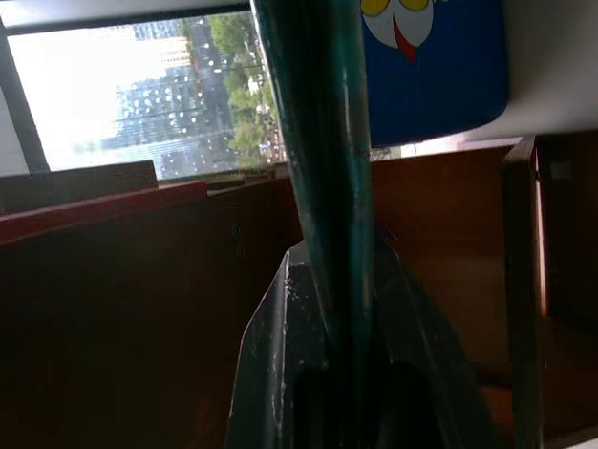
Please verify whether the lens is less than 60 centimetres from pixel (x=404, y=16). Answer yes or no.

Yes.

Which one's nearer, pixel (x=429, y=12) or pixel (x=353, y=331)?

Pixel (x=353, y=331).

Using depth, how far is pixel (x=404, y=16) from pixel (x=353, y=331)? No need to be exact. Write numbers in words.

Thirty-five centimetres.

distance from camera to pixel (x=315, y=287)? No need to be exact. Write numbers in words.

Seven centimetres.

